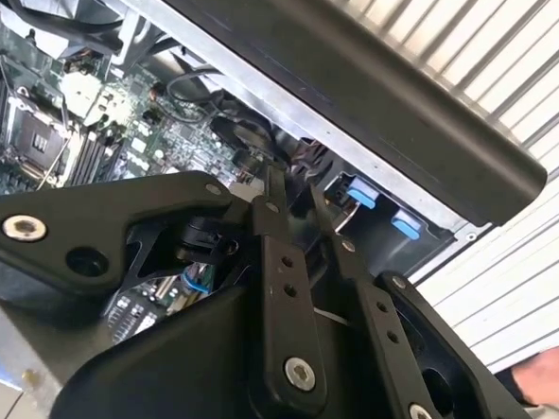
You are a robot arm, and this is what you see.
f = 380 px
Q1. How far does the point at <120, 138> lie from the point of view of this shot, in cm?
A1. 37.6 cm.

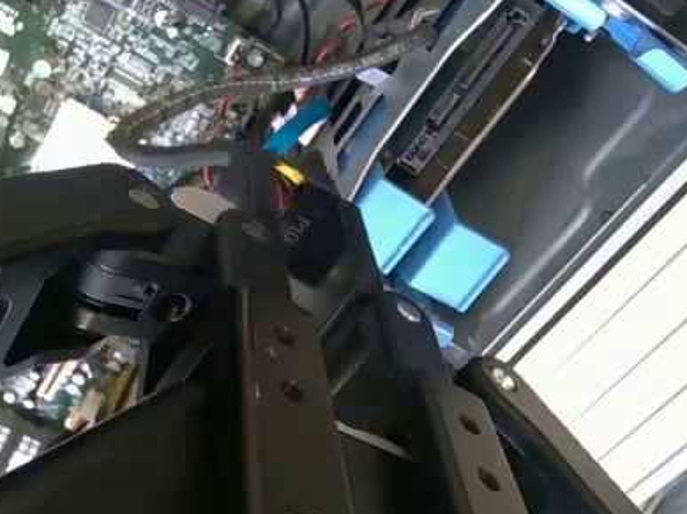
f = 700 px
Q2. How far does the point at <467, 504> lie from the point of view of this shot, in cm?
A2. 8.5 cm.

